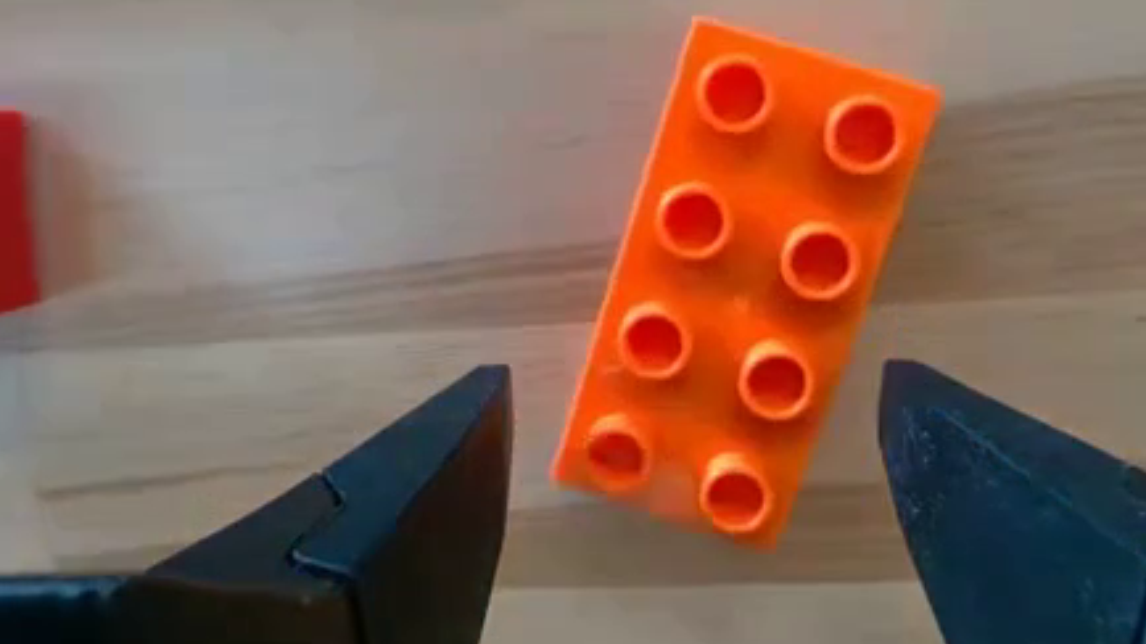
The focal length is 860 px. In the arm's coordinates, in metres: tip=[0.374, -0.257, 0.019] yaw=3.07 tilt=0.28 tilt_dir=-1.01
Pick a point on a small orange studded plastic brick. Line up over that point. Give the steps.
Small orange studded plastic brick: at (748, 275)
Where the gripper would land: (707, 388)
Gap right in the image ≈ 0.005 m
Gap up in the image ≈ 0.014 m
Image right, in the arm's axes = (cos(yaw), sin(yaw)) = (cos(3.07), sin(3.07)) = (-0.997, 0.072)
Image up, in the arm's axes = (-sin(yaw), cos(yaw)) = (-0.072, -0.997)
Move = gap right · image right + gap up · image up = 0.005 · (-0.997, 0.072) + 0.014 · (-0.072, -0.997) = (-0.006, -0.014) m
Target = tip + move = (0.374, -0.257) + (-0.006, -0.014) = (0.368, -0.271) m
Length of the move = √((-0.006)² + (-0.014)²) = 0.015 m
Already lined up (within 0.02 m)? 0.015 < 0.02, so yes
